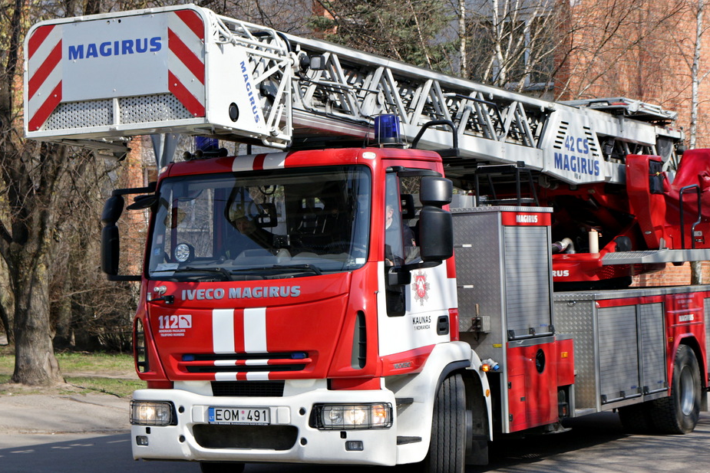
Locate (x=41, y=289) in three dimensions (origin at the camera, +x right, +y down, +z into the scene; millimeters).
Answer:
(-4634, 782, 15747)

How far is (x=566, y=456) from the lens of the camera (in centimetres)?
1039

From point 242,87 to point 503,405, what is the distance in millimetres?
3399

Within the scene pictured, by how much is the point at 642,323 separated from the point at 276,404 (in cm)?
495

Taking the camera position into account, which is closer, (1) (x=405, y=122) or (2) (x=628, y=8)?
(1) (x=405, y=122)

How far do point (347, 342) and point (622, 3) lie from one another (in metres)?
13.2

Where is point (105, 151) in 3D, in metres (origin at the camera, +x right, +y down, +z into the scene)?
(-2.00, -0.68, 8.50)

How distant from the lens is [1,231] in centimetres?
1566

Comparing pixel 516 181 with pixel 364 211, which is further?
pixel 516 181

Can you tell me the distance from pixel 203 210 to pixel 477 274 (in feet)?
7.79

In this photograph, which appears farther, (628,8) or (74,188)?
(628,8)

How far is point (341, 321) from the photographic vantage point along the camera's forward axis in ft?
24.4

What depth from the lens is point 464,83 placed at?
9.95m

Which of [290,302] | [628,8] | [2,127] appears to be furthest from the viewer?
[628,8]

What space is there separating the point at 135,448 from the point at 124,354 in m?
14.7

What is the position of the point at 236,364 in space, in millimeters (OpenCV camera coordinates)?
(-859, 925, 7660)

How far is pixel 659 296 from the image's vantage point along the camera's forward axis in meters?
11.3

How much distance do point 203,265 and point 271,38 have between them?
182 cm

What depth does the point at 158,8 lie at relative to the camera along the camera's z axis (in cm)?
733

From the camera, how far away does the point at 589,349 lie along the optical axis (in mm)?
9956

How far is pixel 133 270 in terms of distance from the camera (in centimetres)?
2216

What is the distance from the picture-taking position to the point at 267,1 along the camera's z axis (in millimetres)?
15865

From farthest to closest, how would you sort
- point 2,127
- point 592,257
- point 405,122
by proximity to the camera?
point 2,127, point 592,257, point 405,122
